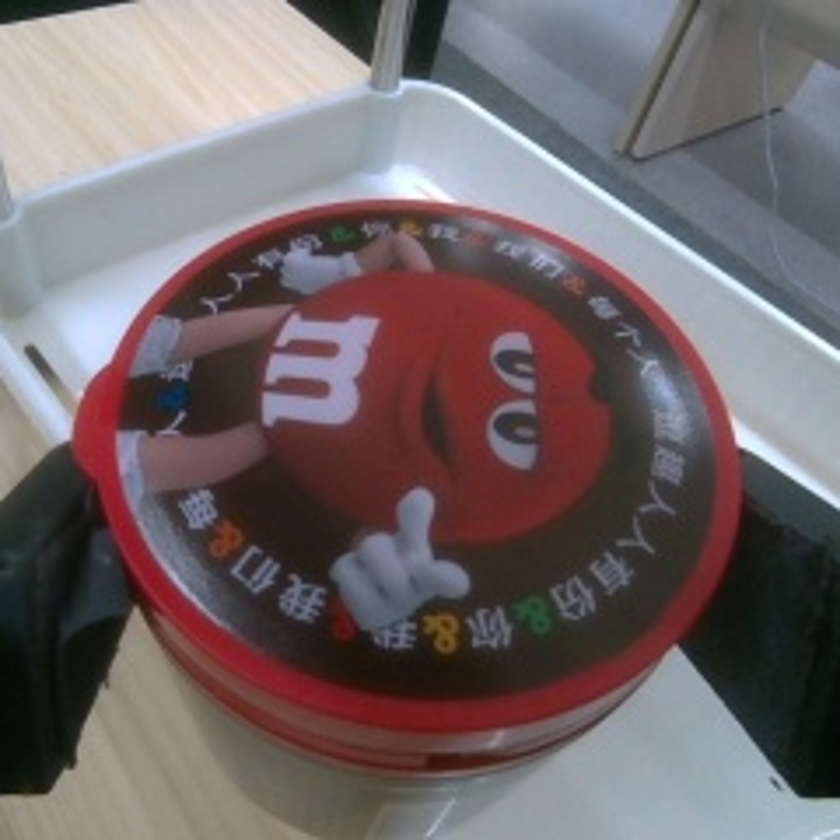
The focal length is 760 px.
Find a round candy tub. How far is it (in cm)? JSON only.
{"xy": [414, 460], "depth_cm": 7.6}
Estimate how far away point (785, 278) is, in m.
1.421
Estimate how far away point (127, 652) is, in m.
0.227
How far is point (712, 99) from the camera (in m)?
1.550
